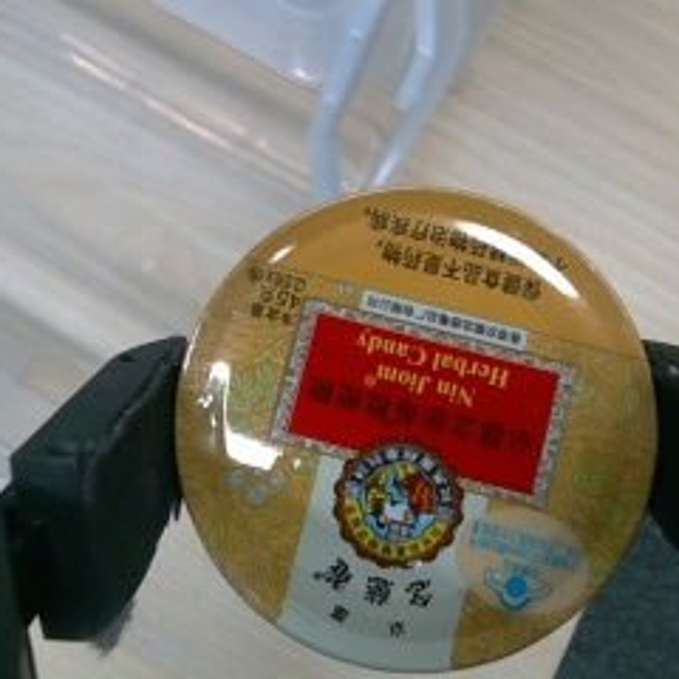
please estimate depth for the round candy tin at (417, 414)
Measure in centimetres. 7.7
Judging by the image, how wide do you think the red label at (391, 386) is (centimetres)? 1.2
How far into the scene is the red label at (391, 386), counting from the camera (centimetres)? 7.7
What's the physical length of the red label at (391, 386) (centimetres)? 3.2
